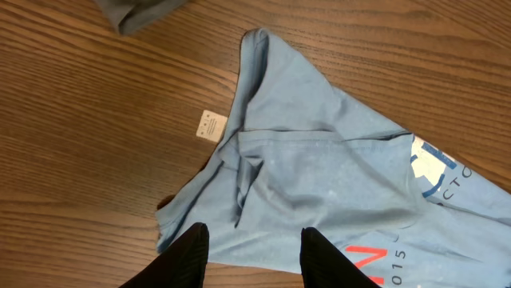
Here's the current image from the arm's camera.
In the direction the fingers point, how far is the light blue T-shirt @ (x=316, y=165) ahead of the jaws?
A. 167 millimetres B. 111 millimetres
A
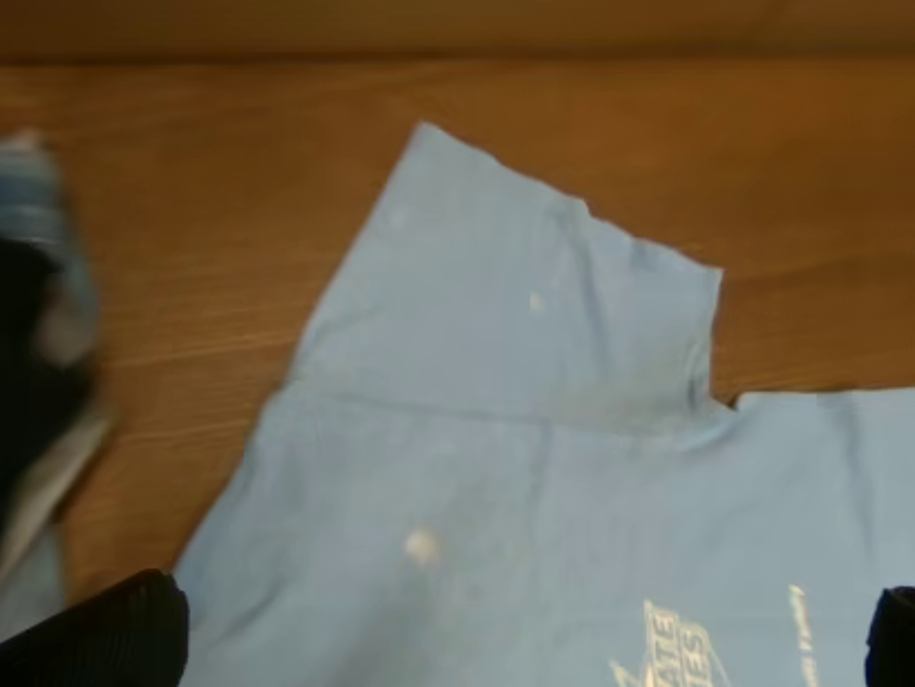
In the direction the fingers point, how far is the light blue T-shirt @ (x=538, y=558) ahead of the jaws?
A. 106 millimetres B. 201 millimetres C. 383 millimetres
B
